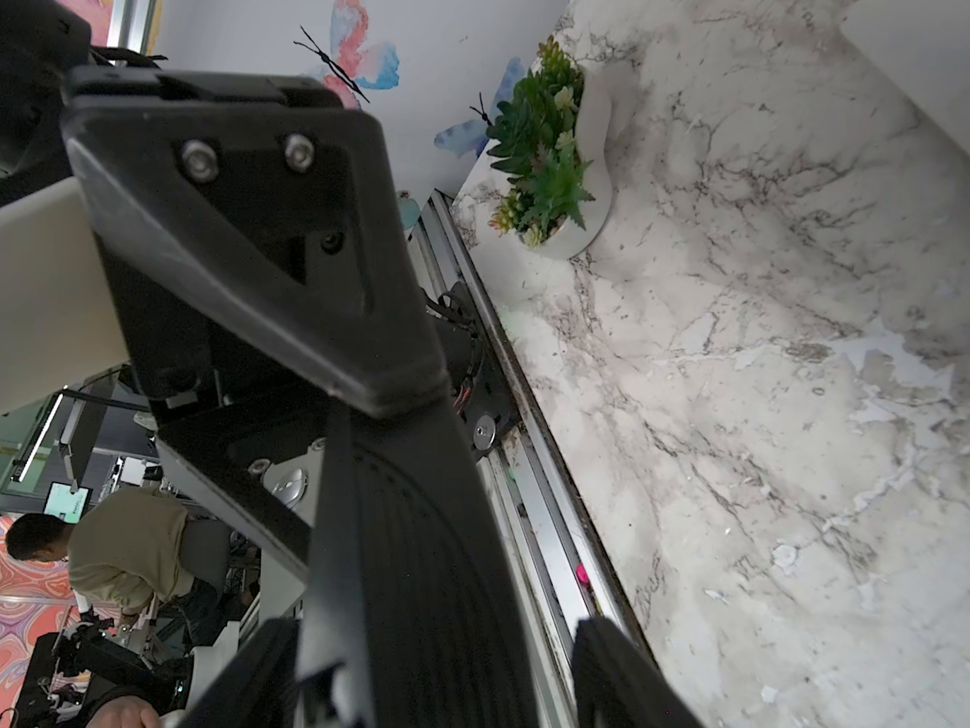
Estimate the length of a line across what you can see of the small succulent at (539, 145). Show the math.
Physical size: about 14.6 cm
Opposite edges: (536, 65), (543, 241)
Size in pixels = sqrt((543 - 536)^2 + (241 - 65)^2) = 176 px
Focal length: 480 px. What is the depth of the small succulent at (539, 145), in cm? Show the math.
Distance = focal length * physical size / size in pixels = 480 * 14.6 / 176 = 39.8 cm
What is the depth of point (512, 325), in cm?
45.1
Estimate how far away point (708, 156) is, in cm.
31.1
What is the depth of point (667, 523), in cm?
27.4
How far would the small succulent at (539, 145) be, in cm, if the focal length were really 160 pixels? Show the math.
Distance = focal length * physical size / size in pixels = 160 * 14.6 / 176 = 13.3 cm
